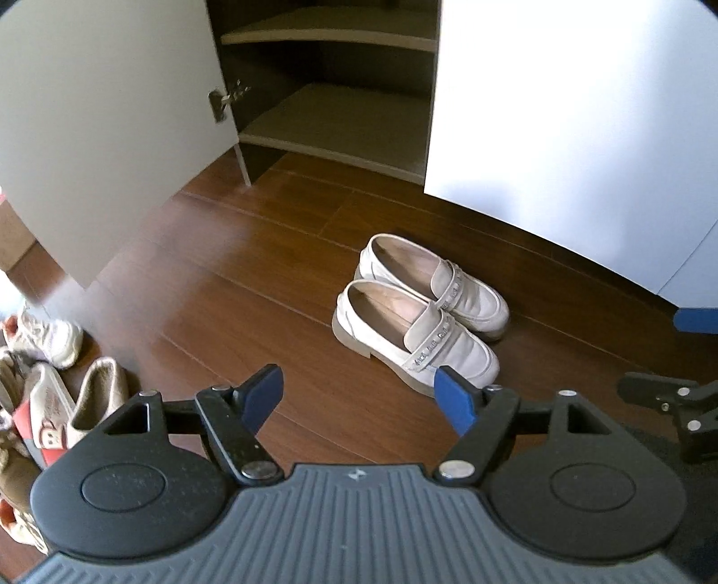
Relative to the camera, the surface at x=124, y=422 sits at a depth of seven centimetres.
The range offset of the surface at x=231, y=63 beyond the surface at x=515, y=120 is fourteen centimetres.
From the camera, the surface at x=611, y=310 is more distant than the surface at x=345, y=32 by fifteen centimetres.
